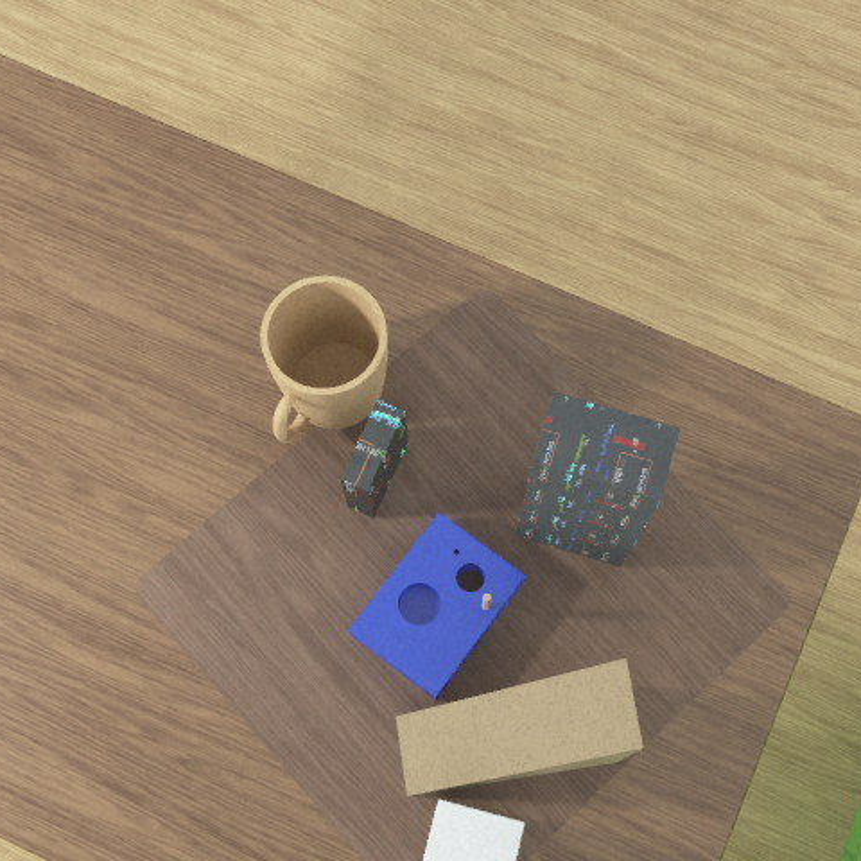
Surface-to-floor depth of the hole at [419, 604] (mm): 17
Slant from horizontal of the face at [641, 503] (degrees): 89
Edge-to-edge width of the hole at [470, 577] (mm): 22
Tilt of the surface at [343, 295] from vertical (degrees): 2
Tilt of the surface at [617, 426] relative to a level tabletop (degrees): 0
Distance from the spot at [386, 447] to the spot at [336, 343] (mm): 148
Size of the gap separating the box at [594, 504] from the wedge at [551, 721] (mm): 90
